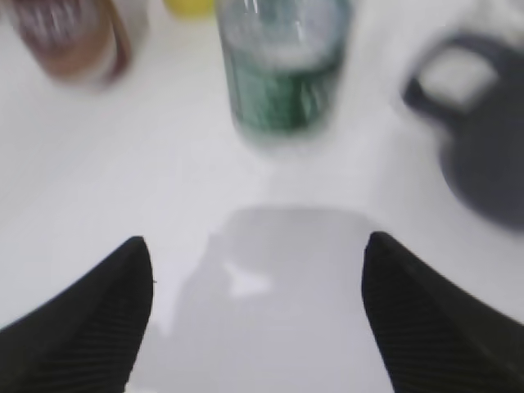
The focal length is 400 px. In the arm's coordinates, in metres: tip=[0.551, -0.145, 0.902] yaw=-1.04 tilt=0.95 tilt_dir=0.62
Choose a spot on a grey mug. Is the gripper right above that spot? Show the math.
Grey mug: pixel (483, 147)
Spot straight below the gripper: (277, 313)
Offset right in the image ~ 0.096 m
Offset up in the image ~ 0.062 m
Image right, in the arm's axes = (cos(yaw), sin(yaw)) = (cos(-1.04), sin(-1.04)) = (0.506, -0.862)
Image up, in the arm's axes = (-sin(yaw), cos(yaw)) = (0.862, 0.506)
Move = offset right * image right + offset up * image up = 0.096 * (0.506, -0.862) + 0.062 * (0.862, 0.506) = (0.102, -0.051) m
New position = tip + move = (0.551, -0.145) + (0.102, -0.051) = (0.653, -0.196) m
Distance to move = sqrt(0.102**2 + (-0.051)**2) = 0.114 m
Lined up (within 0.02 m)? 0.114 >= 0.02, so no
